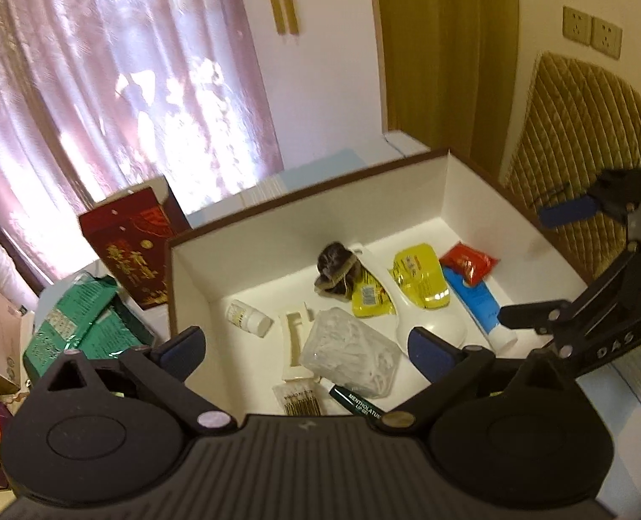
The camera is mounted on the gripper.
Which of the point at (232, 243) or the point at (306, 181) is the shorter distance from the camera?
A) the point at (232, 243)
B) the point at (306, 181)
A
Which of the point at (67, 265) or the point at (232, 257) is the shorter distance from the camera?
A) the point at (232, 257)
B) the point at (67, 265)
A
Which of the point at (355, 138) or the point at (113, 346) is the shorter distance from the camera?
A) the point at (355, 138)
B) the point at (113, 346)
B
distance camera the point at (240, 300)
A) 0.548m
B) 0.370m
B
